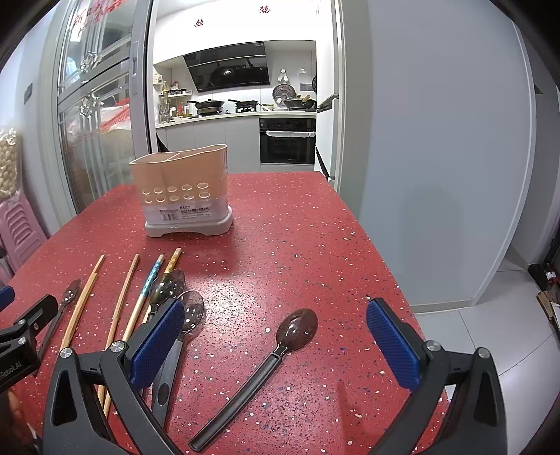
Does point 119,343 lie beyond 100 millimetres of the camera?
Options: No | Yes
No
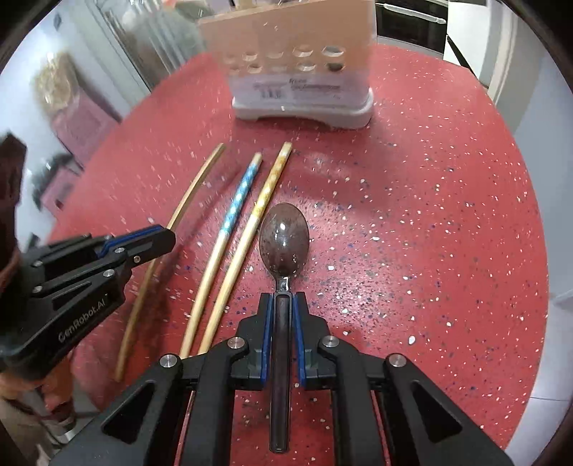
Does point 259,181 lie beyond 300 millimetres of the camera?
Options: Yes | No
No
